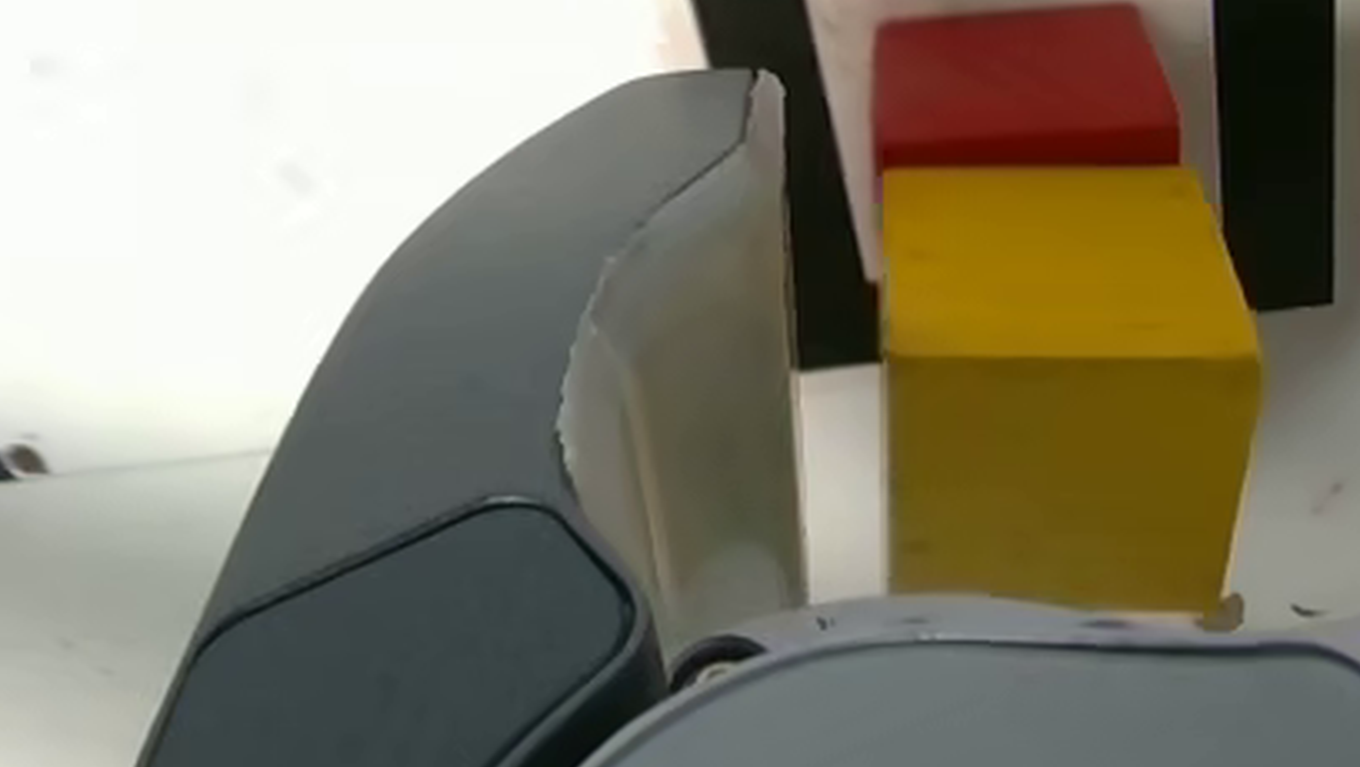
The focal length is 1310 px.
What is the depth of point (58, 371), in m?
0.26
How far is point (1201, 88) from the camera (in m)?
0.21
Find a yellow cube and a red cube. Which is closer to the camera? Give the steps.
Yellow cube: pixel (1068, 338), depth ≈ 14.1 cm
Red cube: pixel (1031, 85), depth ≈ 18.1 cm
Depths: 14.1 < 18.1
Answer: yellow cube
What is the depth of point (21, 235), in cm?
23.9
